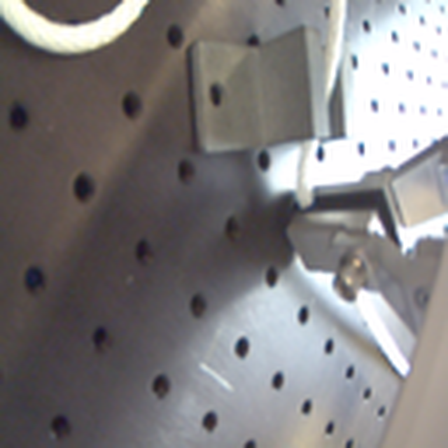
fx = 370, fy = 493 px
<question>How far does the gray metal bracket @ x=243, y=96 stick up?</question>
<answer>As it sits, the gray metal bracket @ x=243, y=96 is 1.1 inches tall.</answer>
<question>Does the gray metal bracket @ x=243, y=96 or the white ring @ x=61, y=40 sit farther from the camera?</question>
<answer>Between the gray metal bracket @ x=243, y=96 and the white ring @ x=61, y=40, the greater distance from the camera belongs to the gray metal bracket.</answer>
